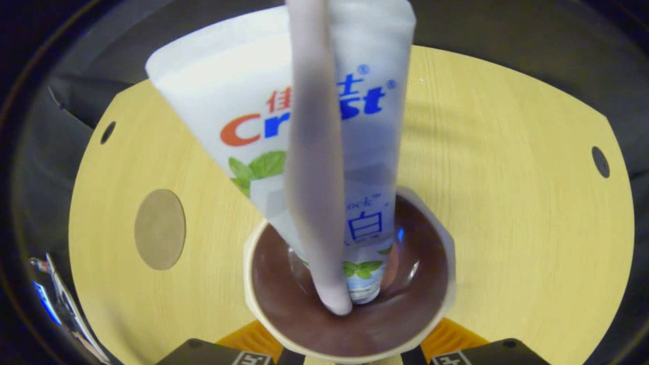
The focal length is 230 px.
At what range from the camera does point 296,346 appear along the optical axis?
63 mm

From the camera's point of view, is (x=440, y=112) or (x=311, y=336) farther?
(x=440, y=112)

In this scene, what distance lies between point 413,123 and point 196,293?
0.908 ft

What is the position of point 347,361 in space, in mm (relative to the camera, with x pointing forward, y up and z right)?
(58, -72, 6)

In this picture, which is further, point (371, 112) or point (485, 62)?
point (485, 62)

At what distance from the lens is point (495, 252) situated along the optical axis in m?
0.145

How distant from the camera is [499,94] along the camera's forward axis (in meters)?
0.202

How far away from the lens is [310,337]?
0.227 ft

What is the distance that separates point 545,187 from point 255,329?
28.5 cm

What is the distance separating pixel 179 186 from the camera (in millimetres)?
210

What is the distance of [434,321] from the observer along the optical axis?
59 mm

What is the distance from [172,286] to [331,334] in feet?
0.639

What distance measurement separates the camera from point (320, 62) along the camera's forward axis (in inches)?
1.34

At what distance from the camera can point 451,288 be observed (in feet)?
0.202

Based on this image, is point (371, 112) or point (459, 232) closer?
point (371, 112)

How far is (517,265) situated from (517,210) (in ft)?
0.193

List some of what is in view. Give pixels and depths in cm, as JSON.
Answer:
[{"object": "light wood-grain desktop", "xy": [520, 227], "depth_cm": 14.7}, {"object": "round tan coaster", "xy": [160, 228], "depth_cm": 19.6}, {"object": "toothbrush", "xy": [311, 156], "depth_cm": 4.2}, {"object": "cup", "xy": [294, 312], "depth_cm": 7.8}, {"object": "toothpaste", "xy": [236, 107], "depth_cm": 3.7}]

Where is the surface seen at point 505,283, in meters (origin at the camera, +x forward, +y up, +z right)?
(0.132, -0.095, 0.154)
